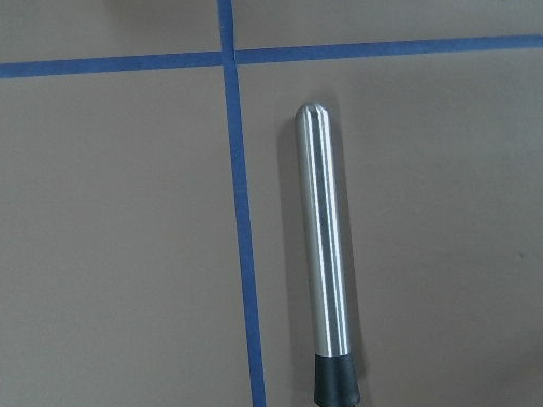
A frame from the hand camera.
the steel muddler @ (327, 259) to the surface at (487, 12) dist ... 0.218 m
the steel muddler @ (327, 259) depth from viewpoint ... 0.345 m
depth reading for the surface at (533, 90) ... 0.386 m
